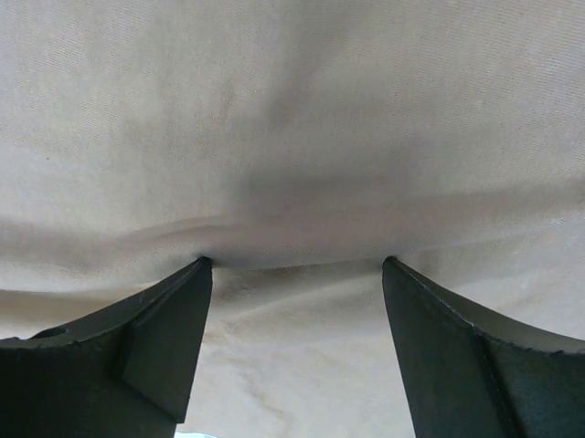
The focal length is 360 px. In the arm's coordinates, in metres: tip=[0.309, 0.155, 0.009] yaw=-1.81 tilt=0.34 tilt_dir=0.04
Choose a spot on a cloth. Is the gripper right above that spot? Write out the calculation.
Cloth: at (295, 141)
Where the gripper would land: (297, 260)
Gap right in the image ≈ 0.000 m
Gap up in the image ≈ 0.054 m
Image right, in the arm's axes = (cos(yaw), sin(yaw)) = (cos(-1.81), sin(-1.81)) = (-0.237, -0.972)
Image up, in the arm's axes = (-sin(yaw), cos(yaw)) = (0.972, -0.237)
Move = gap right · image right + gap up · image up = 0.000 · (-0.237, -0.972) + 0.054 · (0.972, -0.237) = (0.052, -0.013) m
New position = tip + move = (0.309, 0.155) + (0.052, -0.013) = (0.361, 0.142) m
Length of the move = √(0.052² + (-0.013)²) = 0.054 m
Lined up (within 0.02 m)? 0.054 ≥ 0.02, so no
